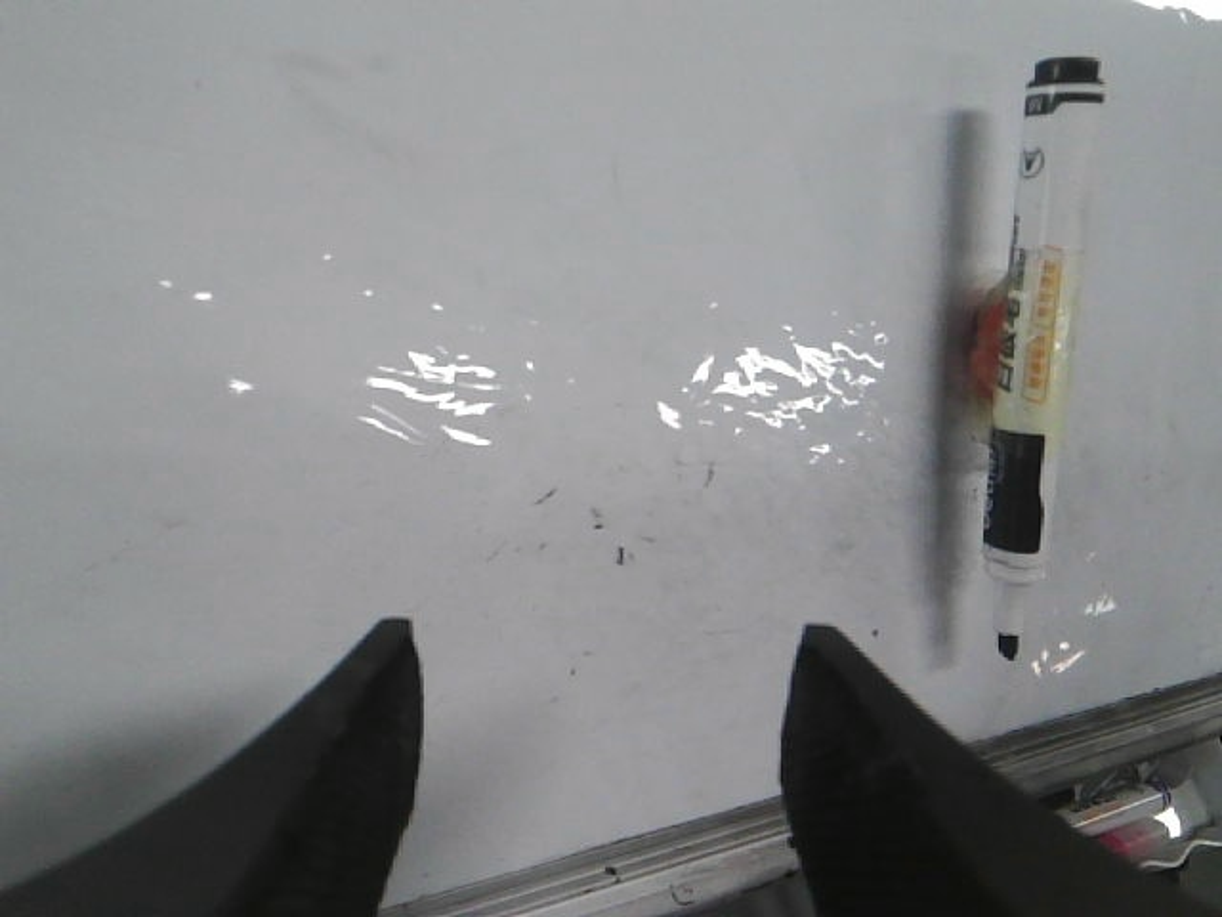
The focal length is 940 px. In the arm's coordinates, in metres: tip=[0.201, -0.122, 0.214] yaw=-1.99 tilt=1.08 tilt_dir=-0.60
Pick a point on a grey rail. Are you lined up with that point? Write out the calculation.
Grey rail: at (724, 853)
Going straight down, the gripper lands at: (437, 881)
Offset right in the picture ≈ 0.067 m
Offset up in the picture ≈ 0.014 m
Picture right, in the arm's axes = (cos(yaw), sin(yaw)) = (cos(-1.99), sin(-1.99)) = (-0.407, -0.913)
Picture up, in the arm's axes = (-sin(yaw), cos(yaw)) = (0.913, -0.407)
Move = offset right × picture right + offset up × picture up = 0.067 × (-0.407, -0.913) + 0.014 × (0.913, -0.407) = (-0.014, -0.067) m
Goal = tip + move = (0.201, -0.122) + (-0.014, -0.067) = (0.187, -0.189) m
Length of the move = √((-0.014)² + (-0.067)²) = 0.068 m
Lined up (within 0.02 m)? 0.068 ≥ 0.02, so no
